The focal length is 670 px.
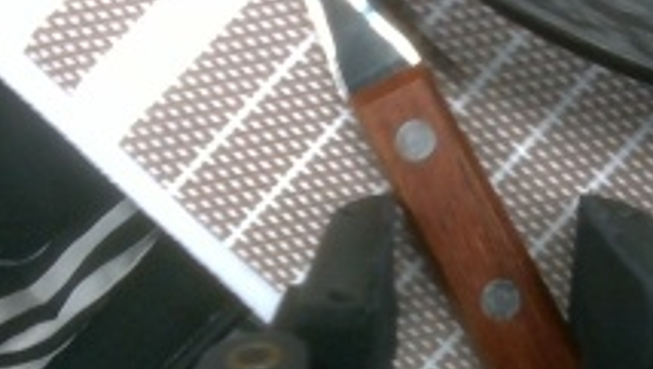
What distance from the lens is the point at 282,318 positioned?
0.072 meters

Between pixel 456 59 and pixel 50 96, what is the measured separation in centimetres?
6.8

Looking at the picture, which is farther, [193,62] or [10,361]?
[10,361]

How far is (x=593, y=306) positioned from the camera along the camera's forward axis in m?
0.079

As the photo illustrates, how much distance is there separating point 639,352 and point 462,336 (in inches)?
1.64

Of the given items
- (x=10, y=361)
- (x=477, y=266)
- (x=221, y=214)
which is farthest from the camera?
(x=10, y=361)

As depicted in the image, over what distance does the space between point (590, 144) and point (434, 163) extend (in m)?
0.035

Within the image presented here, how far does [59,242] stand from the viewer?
0.967 ft

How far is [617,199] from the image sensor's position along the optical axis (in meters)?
0.104

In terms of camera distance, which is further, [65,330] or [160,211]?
[65,330]

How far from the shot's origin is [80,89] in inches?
4.62

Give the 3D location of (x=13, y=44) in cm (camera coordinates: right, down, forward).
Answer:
(-5.1, -2.3, 11.9)

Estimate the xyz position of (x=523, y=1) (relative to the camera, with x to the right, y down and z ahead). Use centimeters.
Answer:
(2.6, -2.4, 8.4)

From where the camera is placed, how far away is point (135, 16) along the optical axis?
0.117m

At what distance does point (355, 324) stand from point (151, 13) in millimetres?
72

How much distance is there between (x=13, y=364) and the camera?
0.284 metres

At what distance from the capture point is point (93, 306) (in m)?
0.291

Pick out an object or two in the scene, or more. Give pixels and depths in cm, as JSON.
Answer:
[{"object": "fork", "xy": [468, 248], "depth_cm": 8.5}]
